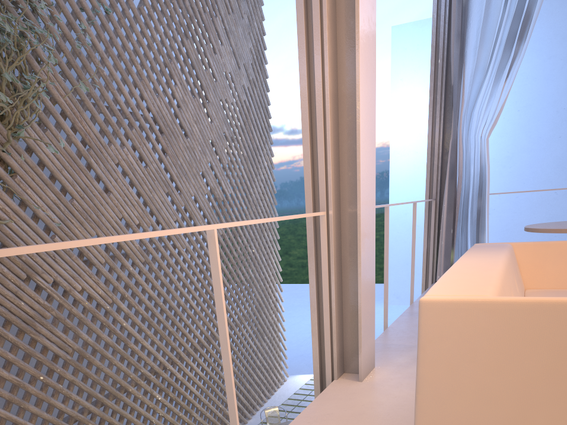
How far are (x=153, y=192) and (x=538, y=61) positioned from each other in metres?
7.23

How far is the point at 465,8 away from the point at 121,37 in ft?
5.97

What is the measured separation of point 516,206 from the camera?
8.65 m

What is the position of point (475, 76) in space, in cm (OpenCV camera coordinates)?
(101, -66, 304)

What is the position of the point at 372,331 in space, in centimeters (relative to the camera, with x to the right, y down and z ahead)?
(28, 35, 151)

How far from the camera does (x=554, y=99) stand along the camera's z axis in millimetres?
8489

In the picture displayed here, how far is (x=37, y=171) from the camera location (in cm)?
245

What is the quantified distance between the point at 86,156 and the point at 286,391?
3.32m

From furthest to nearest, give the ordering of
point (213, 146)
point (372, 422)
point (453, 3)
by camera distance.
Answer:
point (213, 146), point (453, 3), point (372, 422)

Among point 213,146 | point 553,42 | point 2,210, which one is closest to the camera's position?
point 2,210

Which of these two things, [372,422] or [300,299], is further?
[300,299]

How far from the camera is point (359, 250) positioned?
1400 mm

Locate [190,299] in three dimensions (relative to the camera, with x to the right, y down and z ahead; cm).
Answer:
(-68, 59, 360)

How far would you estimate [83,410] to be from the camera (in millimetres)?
2482

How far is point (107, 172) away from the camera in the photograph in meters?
2.93

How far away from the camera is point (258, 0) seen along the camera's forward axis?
542cm

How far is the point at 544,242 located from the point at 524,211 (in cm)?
765

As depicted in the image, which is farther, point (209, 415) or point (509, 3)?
point (209, 415)

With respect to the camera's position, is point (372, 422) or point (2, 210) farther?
point (2, 210)

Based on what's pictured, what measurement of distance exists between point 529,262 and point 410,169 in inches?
312

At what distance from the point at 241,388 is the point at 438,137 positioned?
2.56 m

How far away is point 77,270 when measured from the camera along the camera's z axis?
2.56 metres

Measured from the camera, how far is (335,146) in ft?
4.80
